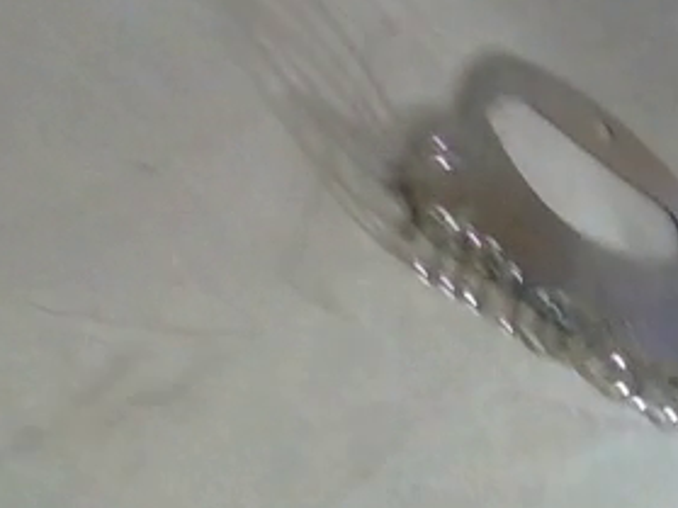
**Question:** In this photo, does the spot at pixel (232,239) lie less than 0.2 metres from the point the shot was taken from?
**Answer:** No.

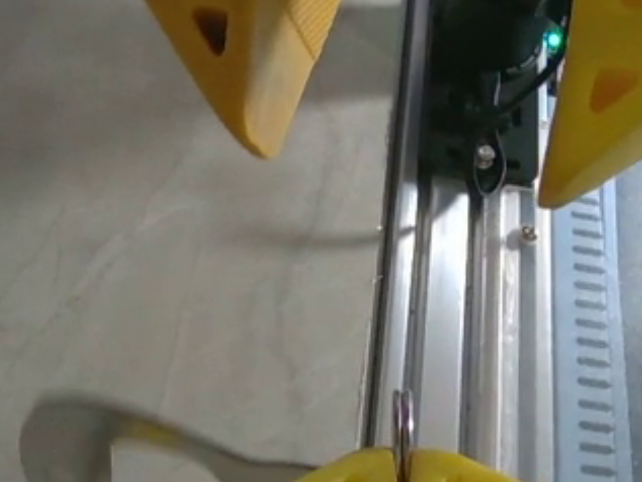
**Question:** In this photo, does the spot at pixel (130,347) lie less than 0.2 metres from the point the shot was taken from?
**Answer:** No.

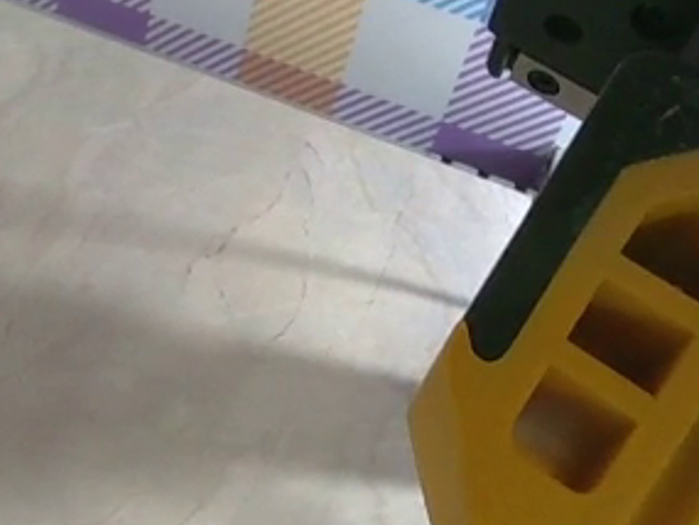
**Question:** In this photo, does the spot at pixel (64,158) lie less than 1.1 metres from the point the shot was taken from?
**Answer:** Yes.

